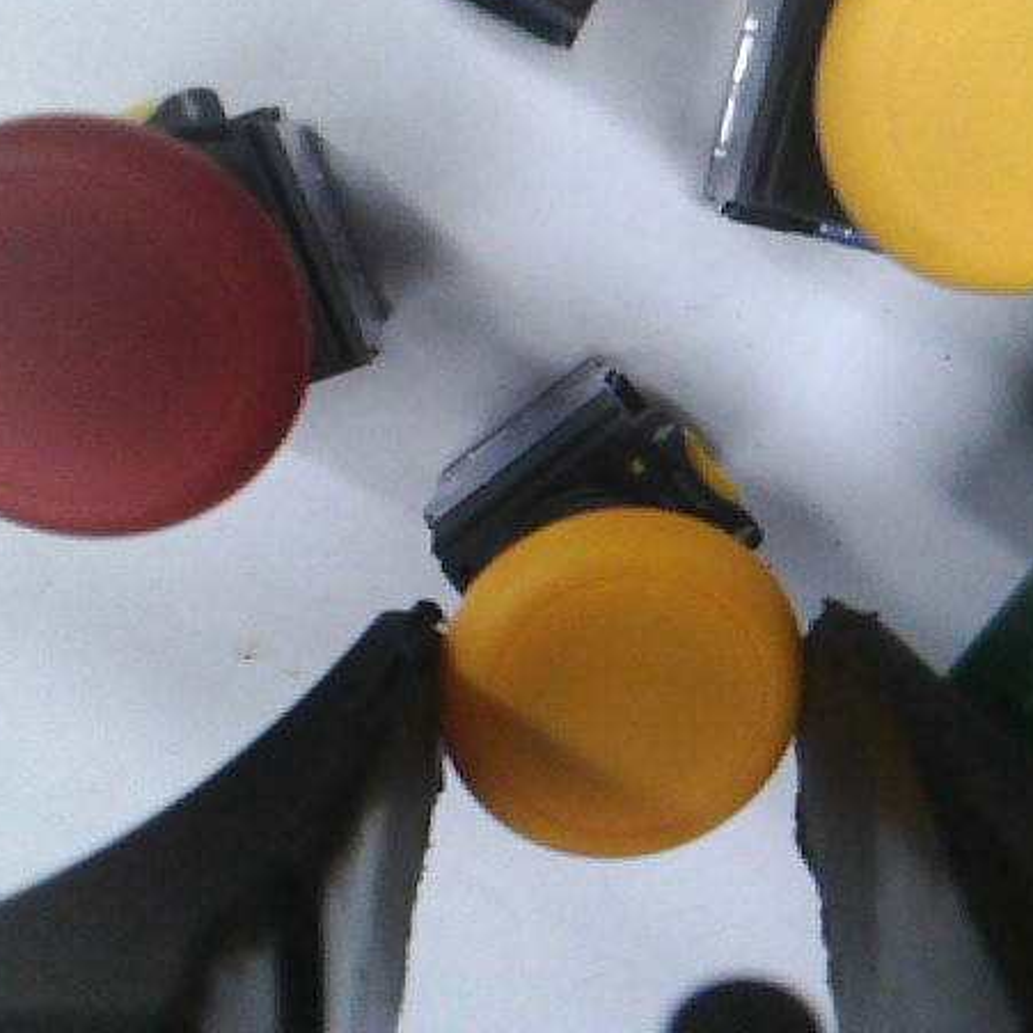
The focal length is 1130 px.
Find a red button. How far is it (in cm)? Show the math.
Position in the image: (101, 333)
Endpoints: (99, 120), (99, 532)
Size in the image = 532 - 120 = 412 px
Physical size ≈ 3.7 cm
Depth = focal length · physical size / size in the image = 1130 · 3.7 / 412 = 10.1 cm
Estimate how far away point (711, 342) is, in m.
0.186
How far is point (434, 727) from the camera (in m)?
0.104
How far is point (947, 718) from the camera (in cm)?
9.0
